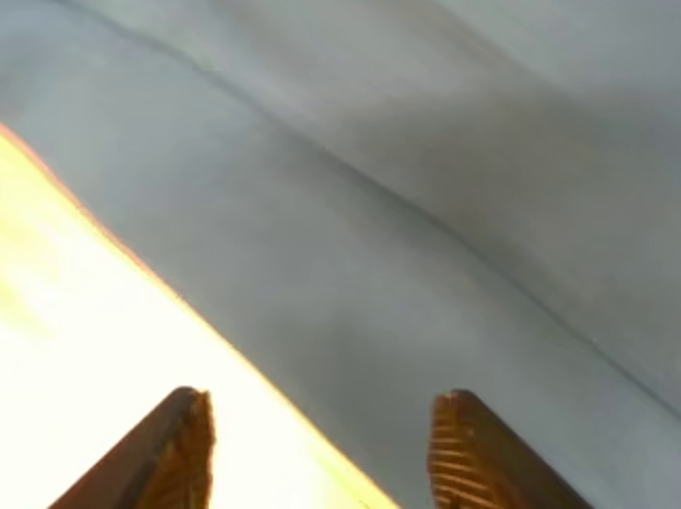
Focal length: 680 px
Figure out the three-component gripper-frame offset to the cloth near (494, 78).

1.8 inches right; 0.8 inches up; 4.2 inches forward

